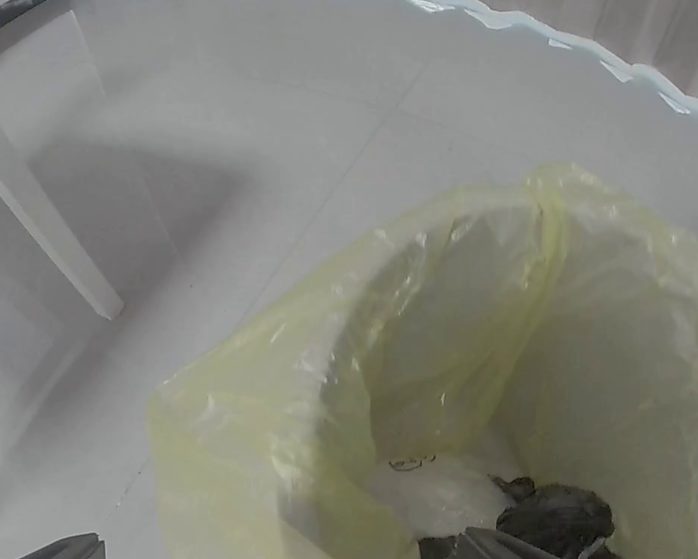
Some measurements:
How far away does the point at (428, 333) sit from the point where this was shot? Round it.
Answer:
0.19 m
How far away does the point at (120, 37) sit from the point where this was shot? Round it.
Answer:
0.87 m
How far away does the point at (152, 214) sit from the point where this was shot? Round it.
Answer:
0.47 m
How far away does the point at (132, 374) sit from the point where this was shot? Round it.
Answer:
0.35 m
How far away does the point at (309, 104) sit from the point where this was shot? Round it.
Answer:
0.65 m
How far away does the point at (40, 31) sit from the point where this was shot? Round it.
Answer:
1.01 m
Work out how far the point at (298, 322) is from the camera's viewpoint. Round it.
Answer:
0.12 m
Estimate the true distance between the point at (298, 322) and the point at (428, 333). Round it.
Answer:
0.08 m
